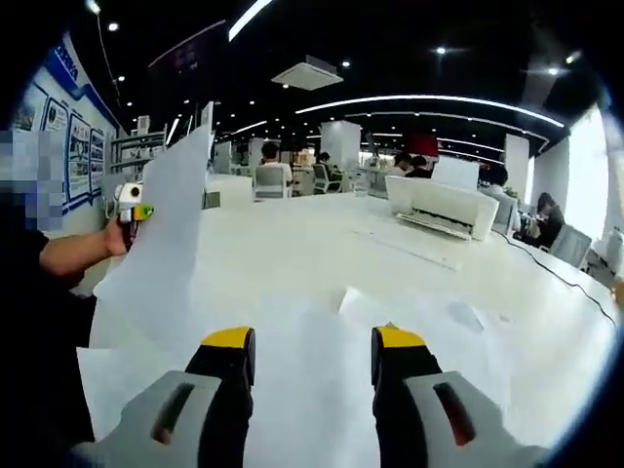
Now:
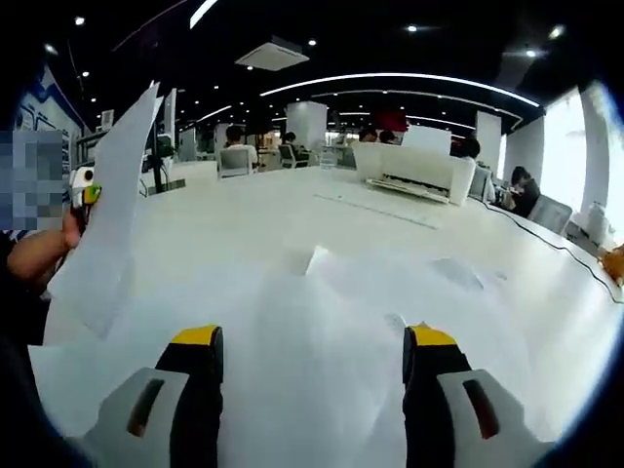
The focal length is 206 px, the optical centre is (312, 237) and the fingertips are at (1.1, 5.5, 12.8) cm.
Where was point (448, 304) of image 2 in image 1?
[452, 344]
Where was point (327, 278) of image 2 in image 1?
[356, 317]
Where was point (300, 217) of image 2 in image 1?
[335, 255]
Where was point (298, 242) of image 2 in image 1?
[331, 280]
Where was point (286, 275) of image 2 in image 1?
[320, 312]
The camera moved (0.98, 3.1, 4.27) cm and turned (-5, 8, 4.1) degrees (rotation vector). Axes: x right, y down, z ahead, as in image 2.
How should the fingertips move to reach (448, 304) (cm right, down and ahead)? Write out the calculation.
Match in image 1: (452, 344)
Lens distortion: too large to triangulate
Depth ~ 15.2 cm
Right of the camera ~ 12.6 cm
Down from the camera ~ 6.2 cm
Offset = (right, down, depth) - fingertips = (12.6, 6.2, 15.2) - (1.1, 5.5, 12.8) = (11.5, 0.7, 2.4) cm
Would the fingertips close on that exact spot? no
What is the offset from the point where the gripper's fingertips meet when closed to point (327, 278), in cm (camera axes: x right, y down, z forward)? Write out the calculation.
Match in image 1: (356, 317)
Lens distortion: too large to triangulate
Depth ~ 19.4 cm
Right of the camera = (x - centre x) * depth / focal length = (327 - 312) * 19.4 / 206 = 1.4 cm
Down from the camera = (y - centre y) * depth / focal length = (278 - 237) * 19.4 / 206 = 3.9 cm
Offset = (right, down, depth) - fingertips = (1.4, 3.9, 19.4) - (1.1, 5.5, 12.8) = (0.3, -1.6, 6.6) cm
Would the fingertips close on that exact spot? no
